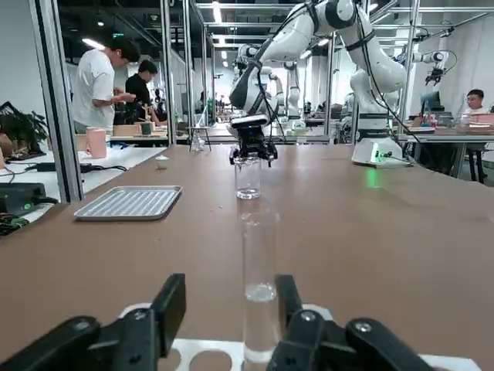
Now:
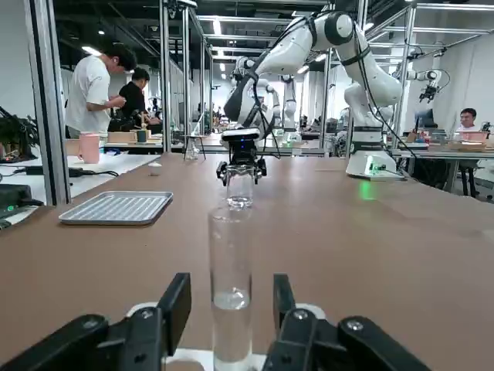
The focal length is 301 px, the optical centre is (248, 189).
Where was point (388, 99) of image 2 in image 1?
[392, 85]
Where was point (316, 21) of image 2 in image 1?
[316, 6]
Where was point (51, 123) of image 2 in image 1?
[61, 122]
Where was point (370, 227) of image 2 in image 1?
[377, 216]
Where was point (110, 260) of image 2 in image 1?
[127, 254]
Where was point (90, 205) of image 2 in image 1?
[103, 201]
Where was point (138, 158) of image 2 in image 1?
[144, 151]
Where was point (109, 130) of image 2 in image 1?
[114, 123]
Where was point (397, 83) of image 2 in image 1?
[401, 68]
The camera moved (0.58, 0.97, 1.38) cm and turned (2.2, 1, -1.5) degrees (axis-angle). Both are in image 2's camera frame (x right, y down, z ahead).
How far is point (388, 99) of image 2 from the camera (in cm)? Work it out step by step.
Match in image 1: (392, 85)
Lens distortion: small
Corrected for the turn = (392, 85) rotated by (-2.2, -1, 1.5) degrees = (386, 102)
Parallax in y = 102 - 99 = 3 px, too small to triangulate
Depth by eye ≈ 112.2 cm
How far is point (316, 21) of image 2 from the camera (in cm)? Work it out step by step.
Match in image 1: (316, 6)
Lens distortion: small
Corrected for the turn = (316, 6) rotated by (-2.2, -1, 1.5) degrees = (314, 24)
Parallax in y = 24 - 21 = 3 px, too small to triangulate
Depth by eye ≈ 94.3 cm
